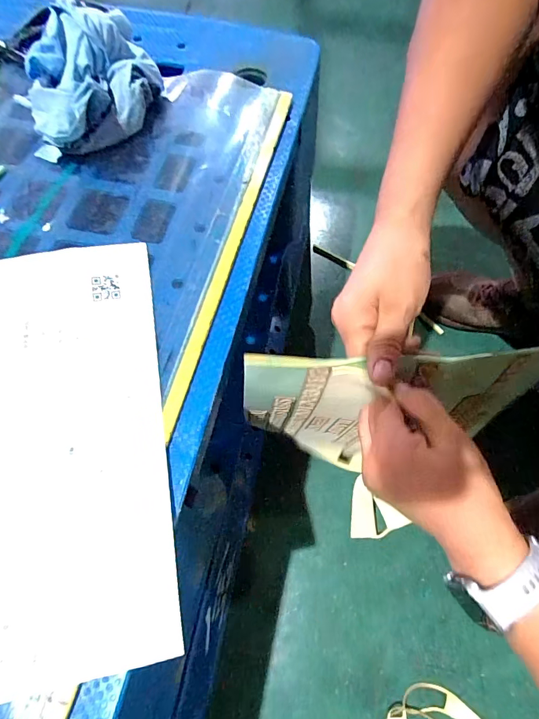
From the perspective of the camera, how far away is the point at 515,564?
7.41 inches

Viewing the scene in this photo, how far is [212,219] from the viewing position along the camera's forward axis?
1.172 feet

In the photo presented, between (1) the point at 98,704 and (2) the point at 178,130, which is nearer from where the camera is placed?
(1) the point at 98,704

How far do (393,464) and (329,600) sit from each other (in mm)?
355

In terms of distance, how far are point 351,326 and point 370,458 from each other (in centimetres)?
8.8

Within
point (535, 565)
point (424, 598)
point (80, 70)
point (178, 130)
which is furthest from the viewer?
point (424, 598)

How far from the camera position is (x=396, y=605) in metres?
0.45

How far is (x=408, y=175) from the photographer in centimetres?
26.4

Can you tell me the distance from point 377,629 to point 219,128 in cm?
58.9

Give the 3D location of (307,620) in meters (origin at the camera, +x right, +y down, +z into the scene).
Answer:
(0.052, 0.340, 0.460)

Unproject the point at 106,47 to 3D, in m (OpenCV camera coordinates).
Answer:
(-0.128, -0.251, 0.374)

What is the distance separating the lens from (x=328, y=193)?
781mm

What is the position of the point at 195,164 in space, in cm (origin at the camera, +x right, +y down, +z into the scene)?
(-6.2, -17.3, 39.1)

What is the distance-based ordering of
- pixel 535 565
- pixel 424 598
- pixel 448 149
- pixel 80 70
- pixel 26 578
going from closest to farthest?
pixel 535 565 → pixel 26 578 → pixel 448 149 → pixel 80 70 → pixel 424 598

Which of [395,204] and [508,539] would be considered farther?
[395,204]

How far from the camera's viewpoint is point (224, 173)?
0.39 m

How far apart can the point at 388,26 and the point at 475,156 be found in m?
0.95

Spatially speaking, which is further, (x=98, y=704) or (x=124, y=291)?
(x=124, y=291)

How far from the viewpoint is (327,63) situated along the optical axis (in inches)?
37.05

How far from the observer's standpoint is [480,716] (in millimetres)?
380

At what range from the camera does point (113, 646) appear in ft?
0.68

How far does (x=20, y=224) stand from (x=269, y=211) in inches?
8.12

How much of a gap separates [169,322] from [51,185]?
179 millimetres
